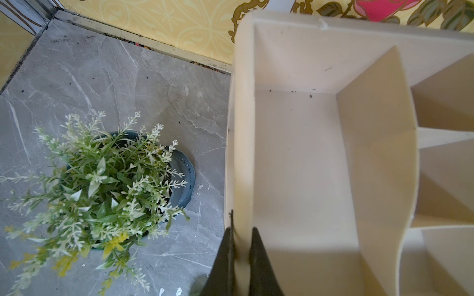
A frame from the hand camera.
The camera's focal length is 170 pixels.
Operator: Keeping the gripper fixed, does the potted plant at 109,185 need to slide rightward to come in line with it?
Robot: yes
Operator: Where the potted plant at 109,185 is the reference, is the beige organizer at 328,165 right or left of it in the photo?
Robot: right
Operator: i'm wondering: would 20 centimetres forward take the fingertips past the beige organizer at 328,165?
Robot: yes
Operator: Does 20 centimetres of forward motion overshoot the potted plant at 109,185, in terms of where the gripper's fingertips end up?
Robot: yes
